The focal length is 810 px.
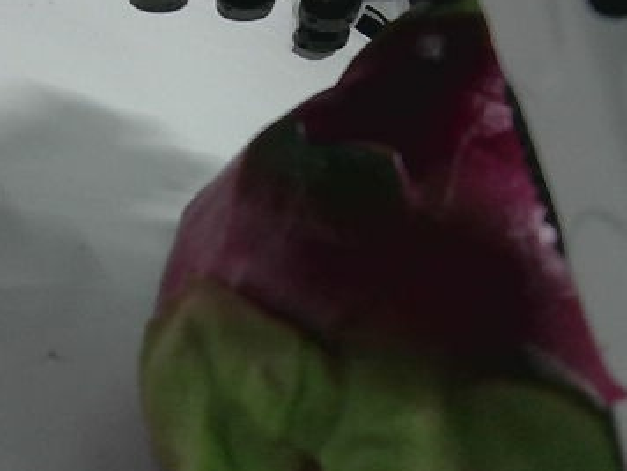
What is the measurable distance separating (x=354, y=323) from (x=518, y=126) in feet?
0.095

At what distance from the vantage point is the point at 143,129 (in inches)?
11.52

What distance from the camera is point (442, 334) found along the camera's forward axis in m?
0.094

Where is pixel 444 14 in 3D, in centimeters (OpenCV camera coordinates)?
(2.0, -3.3, 12.3)

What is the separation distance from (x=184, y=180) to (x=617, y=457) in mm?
207

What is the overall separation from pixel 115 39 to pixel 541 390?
0.994 ft

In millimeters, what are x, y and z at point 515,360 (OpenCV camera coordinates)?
(22, 14, 92)

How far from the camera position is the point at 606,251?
7.7 cm

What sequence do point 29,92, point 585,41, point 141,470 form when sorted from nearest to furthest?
point 585,41, point 141,470, point 29,92

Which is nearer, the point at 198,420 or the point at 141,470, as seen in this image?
the point at 198,420

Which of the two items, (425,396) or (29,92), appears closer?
(425,396)

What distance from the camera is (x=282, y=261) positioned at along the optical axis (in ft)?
0.334

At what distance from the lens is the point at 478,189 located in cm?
10.1

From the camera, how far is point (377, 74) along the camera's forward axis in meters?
0.118

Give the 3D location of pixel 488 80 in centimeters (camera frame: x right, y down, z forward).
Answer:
(2.4, -2.1, 11.1)

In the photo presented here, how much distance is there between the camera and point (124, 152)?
0.268m

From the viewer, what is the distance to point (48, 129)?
247 mm

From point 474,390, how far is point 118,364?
108mm

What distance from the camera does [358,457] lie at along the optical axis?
92 millimetres

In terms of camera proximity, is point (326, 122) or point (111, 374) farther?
point (111, 374)

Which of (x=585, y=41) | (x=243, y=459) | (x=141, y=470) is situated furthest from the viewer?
(x=141, y=470)
